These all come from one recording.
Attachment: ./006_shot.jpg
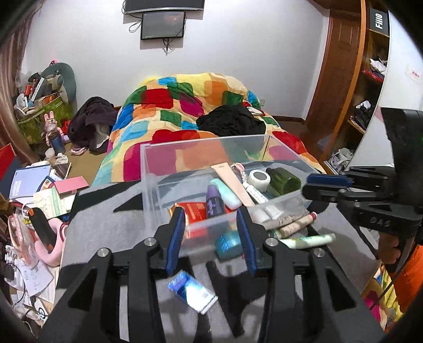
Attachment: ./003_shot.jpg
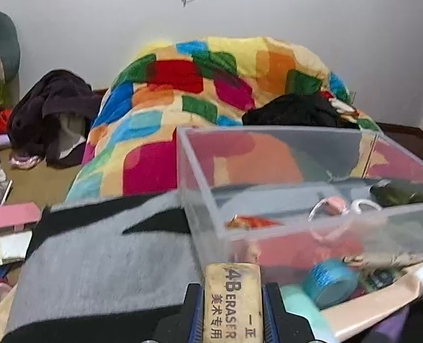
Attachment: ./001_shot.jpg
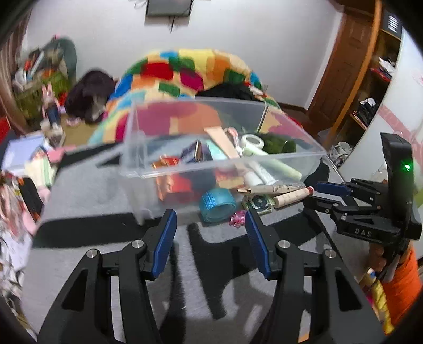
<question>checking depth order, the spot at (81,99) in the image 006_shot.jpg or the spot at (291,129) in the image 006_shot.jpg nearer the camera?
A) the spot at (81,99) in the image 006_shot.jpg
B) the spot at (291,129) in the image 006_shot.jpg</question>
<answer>A</answer>
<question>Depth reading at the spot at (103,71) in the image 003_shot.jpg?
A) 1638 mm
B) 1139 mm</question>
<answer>A</answer>
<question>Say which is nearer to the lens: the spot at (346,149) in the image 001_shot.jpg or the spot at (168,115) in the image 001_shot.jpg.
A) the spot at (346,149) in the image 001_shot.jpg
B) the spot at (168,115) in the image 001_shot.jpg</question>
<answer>B</answer>
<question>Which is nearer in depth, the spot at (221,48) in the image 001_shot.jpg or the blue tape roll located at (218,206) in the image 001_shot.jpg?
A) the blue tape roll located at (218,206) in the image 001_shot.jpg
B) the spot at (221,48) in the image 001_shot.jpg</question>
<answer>A</answer>
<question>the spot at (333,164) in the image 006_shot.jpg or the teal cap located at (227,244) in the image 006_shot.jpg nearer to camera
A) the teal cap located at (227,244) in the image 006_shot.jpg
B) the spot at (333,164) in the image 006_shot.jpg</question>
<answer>A</answer>
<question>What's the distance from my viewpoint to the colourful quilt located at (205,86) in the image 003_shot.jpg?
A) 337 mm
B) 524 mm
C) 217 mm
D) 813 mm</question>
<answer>D</answer>
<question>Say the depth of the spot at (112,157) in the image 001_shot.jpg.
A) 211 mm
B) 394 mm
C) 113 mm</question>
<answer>A</answer>
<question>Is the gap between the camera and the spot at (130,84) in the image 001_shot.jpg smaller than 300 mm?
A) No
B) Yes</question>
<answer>A</answer>
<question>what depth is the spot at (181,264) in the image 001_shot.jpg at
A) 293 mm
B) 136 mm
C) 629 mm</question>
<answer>B</answer>
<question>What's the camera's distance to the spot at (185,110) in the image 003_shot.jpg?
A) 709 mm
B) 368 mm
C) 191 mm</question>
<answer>A</answer>
